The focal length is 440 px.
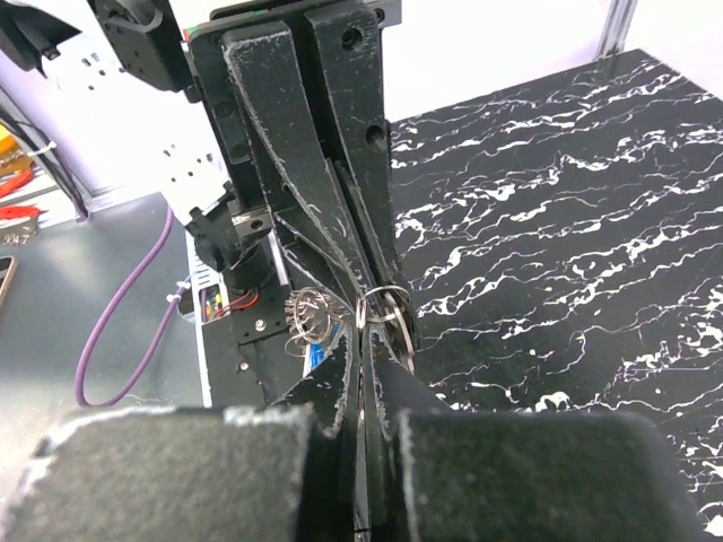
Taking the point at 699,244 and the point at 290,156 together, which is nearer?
the point at 290,156

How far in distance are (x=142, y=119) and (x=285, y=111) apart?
0.362 meters

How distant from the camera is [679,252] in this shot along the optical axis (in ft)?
1.780

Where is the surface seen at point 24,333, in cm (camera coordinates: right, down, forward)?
(-46.3, 7.8, 59.2)

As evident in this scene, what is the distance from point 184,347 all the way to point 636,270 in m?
0.565

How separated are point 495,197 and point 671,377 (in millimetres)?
314

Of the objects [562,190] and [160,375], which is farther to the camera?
[562,190]

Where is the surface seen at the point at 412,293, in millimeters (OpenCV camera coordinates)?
(59, 22, 557)

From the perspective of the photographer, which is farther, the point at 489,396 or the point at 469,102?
the point at 469,102

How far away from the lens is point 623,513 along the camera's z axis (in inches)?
1.15

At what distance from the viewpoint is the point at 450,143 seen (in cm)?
71.8

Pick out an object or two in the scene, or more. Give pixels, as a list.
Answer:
- keyring (382,305)

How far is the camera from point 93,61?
40.6 cm

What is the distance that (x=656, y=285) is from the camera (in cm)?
52.0

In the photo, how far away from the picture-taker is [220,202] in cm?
47.0

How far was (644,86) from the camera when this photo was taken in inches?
29.47

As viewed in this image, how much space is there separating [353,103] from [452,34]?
704 mm

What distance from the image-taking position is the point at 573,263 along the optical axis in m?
0.553
